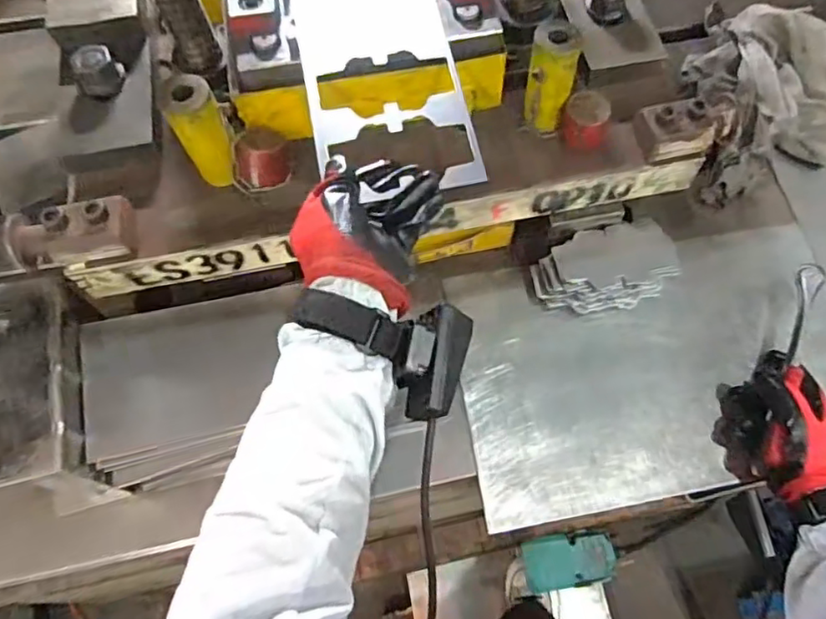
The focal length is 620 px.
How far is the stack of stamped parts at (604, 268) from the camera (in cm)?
63.6
